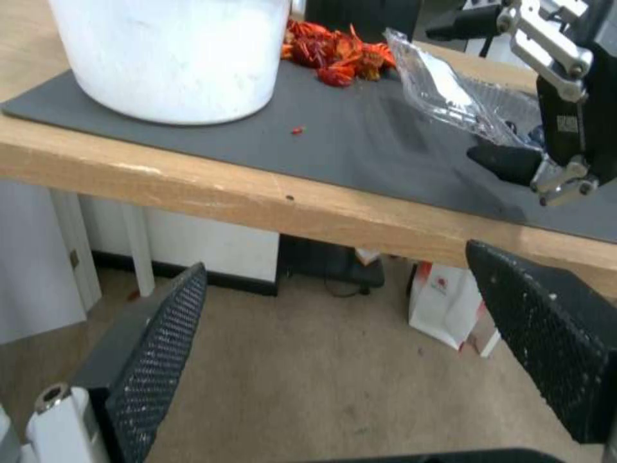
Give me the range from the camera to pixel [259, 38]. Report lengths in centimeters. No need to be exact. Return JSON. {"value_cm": 26}
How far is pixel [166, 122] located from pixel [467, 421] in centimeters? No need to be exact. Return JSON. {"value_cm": 112}
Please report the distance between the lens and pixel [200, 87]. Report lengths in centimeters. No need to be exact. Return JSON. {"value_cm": 25}
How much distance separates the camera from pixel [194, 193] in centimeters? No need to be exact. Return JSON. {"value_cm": 22}
